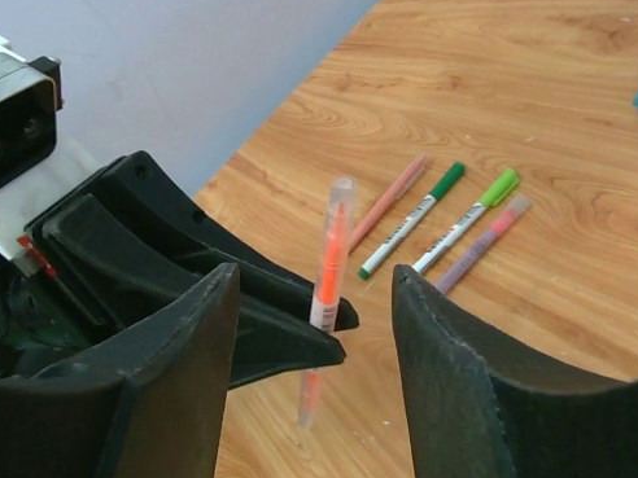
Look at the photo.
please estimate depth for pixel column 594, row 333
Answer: about 0.326 m
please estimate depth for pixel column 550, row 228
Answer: about 0.387 m
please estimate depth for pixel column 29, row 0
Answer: about 0.603 m
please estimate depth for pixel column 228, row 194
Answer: about 0.693 m
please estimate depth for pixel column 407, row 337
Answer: about 0.122 m
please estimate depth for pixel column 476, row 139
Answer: about 0.488 m
